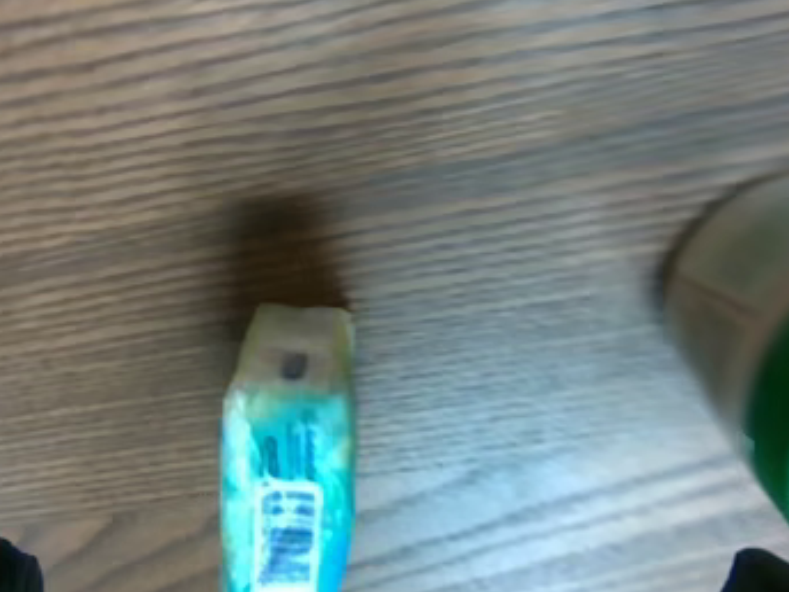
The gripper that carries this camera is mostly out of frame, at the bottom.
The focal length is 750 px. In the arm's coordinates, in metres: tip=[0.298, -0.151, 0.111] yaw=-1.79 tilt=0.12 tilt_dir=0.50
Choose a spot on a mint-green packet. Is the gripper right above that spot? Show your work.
Mint-green packet: at (290, 395)
Going straight down, the gripper lands at: (405, 287)
Gap right in the image ~ -0.023 m
Gap up in the image ~ -0.010 m
Image right, in the arm's axes = (cos(yaw), sin(yaw)) = (cos(-1.79), sin(-1.79)) = (-0.217, -0.976)
Image up, in the arm's axes = (-sin(yaw), cos(yaw)) = (0.976, -0.217)
Move = gap right * image right + gap up * image up = -0.023 * (-0.217, -0.976) + (-0.010) * (0.976, -0.217) = (-0.005, 0.025) m
Target = tip + move = (0.298, -0.151) + (-0.005, 0.025) = (0.293, -0.126) m
Distance to move = sqrt((-0.005)**2 + 0.025**2) = 0.025 m
Lined up (within 0.02 m)? 0.025 >= 0.02, so no
